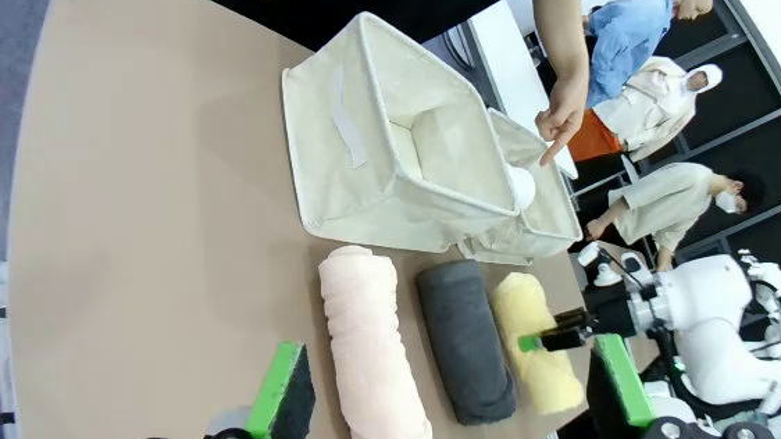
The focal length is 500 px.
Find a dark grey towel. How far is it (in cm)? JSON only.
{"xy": [477, 378], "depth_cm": 56.6}
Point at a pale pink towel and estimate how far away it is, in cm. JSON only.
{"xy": [384, 413], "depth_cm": 41.4}
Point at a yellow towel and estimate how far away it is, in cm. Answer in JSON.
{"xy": [545, 371], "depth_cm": 70.1}
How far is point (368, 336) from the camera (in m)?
0.445
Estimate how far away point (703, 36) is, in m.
3.880
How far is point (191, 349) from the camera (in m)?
0.348
